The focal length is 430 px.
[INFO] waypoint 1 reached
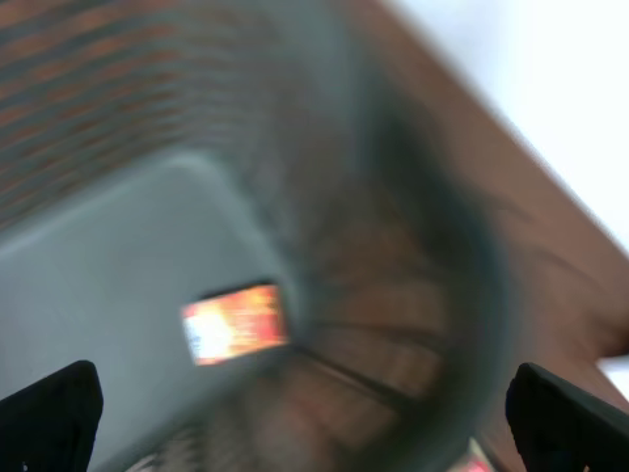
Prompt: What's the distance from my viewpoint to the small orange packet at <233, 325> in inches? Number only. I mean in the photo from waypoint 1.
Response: 15.0

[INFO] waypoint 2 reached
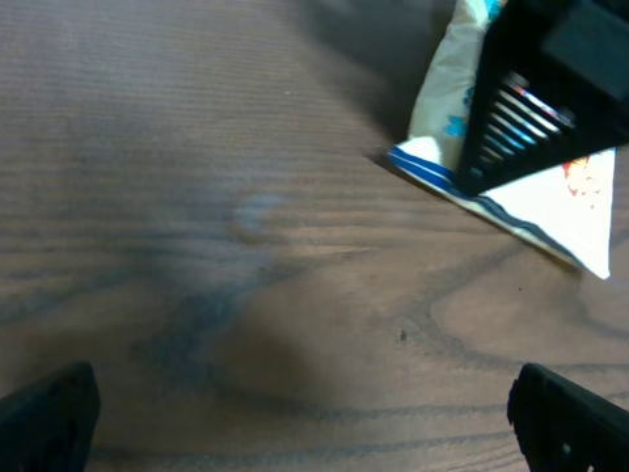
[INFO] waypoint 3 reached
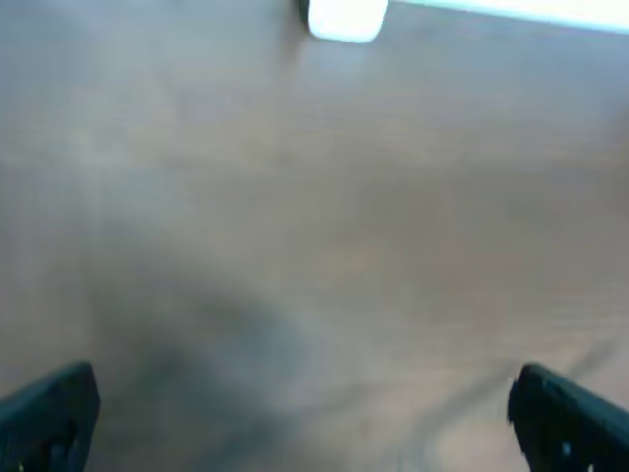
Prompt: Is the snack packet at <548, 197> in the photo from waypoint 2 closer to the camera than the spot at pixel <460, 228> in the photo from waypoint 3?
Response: Yes

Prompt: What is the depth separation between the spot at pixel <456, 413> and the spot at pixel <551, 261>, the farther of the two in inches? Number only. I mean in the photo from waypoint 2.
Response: 2.2

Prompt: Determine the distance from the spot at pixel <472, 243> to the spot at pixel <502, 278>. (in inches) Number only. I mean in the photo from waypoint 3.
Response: 1.3

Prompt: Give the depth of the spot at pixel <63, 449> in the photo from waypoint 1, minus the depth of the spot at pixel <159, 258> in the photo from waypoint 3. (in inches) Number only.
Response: -6.4

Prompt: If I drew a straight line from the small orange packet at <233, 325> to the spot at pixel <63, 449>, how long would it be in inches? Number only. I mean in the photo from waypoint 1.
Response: 11.9

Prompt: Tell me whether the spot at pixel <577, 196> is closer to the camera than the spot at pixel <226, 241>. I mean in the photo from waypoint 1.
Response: No

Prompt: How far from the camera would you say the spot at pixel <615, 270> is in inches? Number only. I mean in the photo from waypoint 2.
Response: 10.0

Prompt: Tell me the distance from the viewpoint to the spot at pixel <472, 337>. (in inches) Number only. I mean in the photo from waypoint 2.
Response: 8.1

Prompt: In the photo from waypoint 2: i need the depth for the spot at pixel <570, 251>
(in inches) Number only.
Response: 9.2

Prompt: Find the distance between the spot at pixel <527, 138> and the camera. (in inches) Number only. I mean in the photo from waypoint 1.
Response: 20.2

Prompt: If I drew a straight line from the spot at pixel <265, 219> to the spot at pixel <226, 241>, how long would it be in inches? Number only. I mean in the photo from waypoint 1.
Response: 1.8

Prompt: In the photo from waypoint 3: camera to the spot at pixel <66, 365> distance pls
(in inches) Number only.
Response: 7.7

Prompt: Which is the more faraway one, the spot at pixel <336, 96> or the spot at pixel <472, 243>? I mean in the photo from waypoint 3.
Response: spot at pixel <336, 96>

